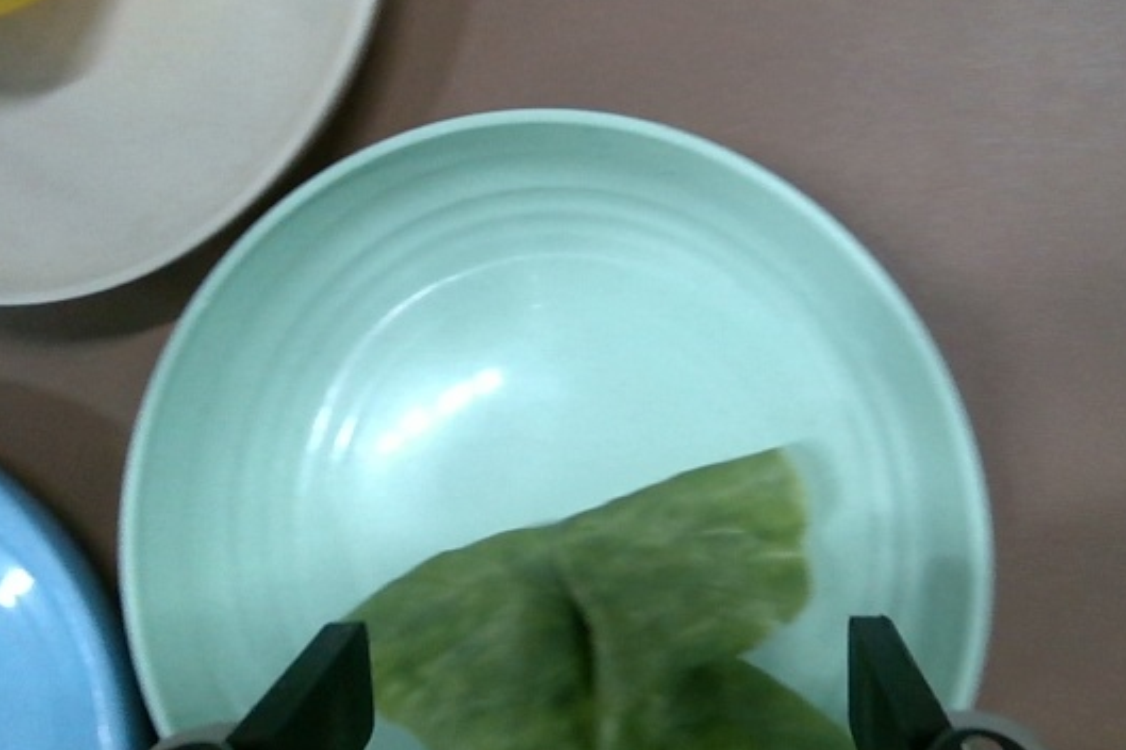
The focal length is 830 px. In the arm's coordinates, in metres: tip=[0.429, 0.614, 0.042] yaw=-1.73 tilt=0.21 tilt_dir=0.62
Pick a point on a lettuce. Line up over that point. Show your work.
Lettuce: pixel (620, 646)
Where the gripper would land: (623, 609)
Error right in the picture: about 0.000 m
Error up in the picture: about -0.007 m
Picture right, in the arm's axes = (cos(yaw), sin(yaw)) = (cos(-1.73), sin(-1.73)) = (-0.159, -0.987)
Picture up, in the arm's axes = (-sin(yaw), cos(yaw)) = (0.987, -0.159)
Move = error right * picture right + error up * picture up = 0.000 * (-0.159, -0.987) + (-0.007) * (0.987, -0.159) = (-0.007, 0.001) m
Target = tip + move = (0.429, 0.614) + (-0.007, 0.001) = (0.422, 0.615) m
Distance to move = sqrt((-0.007)^2 + 0.001^2) = 0.007 m
Lined up to begin with (within 0.02 m)? 0.007 < 0.02, so yes
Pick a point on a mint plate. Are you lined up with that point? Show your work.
Mint plate: pixel (511, 307)
Where the gripper would land: (623, 609)
Error right in the picture: about -0.029 m
Error up in the picture: about 0.067 m
Picture right, in the arm's axes = (cos(yaw), sin(yaw)) = (cos(-1.73), sin(-1.73)) = (-0.159, -0.987)
Picture up, in the arm's axes = (-sin(yaw), cos(yaw)) = (0.987, -0.159)
Move = error right * picture right + error up * picture up = -0.029 * (-0.159, -0.987) + 0.067 * (0.987, -0.159) = (0.071, 0.018) m
Target = tip + move = (0.429, 0.614) + (0.071, 0.018) = (0.500, 0.632) m
Distance to move = sqrt(0.071^2 + 0.018^2) = 0.073 m
Lined up (within 0.02 m)? 0.073 >= 0.02, so no
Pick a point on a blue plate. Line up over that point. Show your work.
Blue plate: pixel (35, 667)
Where the gripper would land: (623, 609)
Error right in the picture: about -0.155 m
Error up in the picture: about -0.022 m
Picture right, in the arm's axes = (cos(yaw), sin(yaw)) = (cos(-1.73), sin(-1.73)) = (-0.159, -0.987)
Picture up, in the arm's axes = (-sin(yaw), cos(yaw)) = (0.987, -0.159)
Move = error right * picture right + error up * picture up = -0.155 * (-0.159, -0.987) + (-0.022) * (0.987, -0.159) = (0.003, 0.156) m
Target = tip + move = (0.429, 0.614) + (0.003, 0.156) = (0.432, 0.770) m
Distance to move = sqrt(0.003^2 + 0.156^2) = 0.156 m
Lined up to begin with (within 0.02 m)? 0.156 >= 0.02, so no
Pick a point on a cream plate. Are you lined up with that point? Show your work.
Cream plate: pixel (211, 71)
Where the gripper would land: (623, 609)
Error right in the picture: about -0.109 m
Error up in the picture: about 0.130 m
Picture right, in the arm's axes = (cos(yaw), sin(yaw)) = (cos(-1.73), sin(-1.73)) = (-0.159, -0.987)
Picture up, in the arm's axes = (-sin(yaw), cos(yaw)) = (0.987, -0.159)
Move = error right * picture right + error up * picture up = -0.109 * (-0.159, -0.987) + 0.130 * (0.987, -0.159) = (0.146, 0.087) m
Target = tip + move = (0.429, 0.614) + (0.146, 0.087) = (0.575, 0.701) m
Distance to move = sqrt(0.146^2 + 0.087^2) = 0.170 m
Lined up (within 0.02 m)? 0.170 >= 0.02, so no
